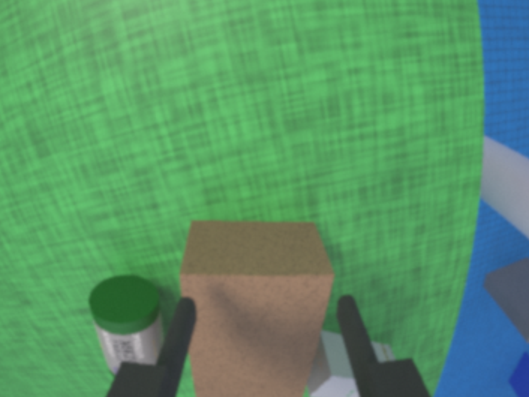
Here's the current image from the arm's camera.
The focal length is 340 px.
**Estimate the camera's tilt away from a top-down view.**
26°.

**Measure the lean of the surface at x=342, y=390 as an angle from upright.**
90°.

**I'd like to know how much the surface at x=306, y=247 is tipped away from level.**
90°.

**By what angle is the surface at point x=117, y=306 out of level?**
90°.

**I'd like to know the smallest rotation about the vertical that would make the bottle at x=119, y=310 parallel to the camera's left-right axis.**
84°.

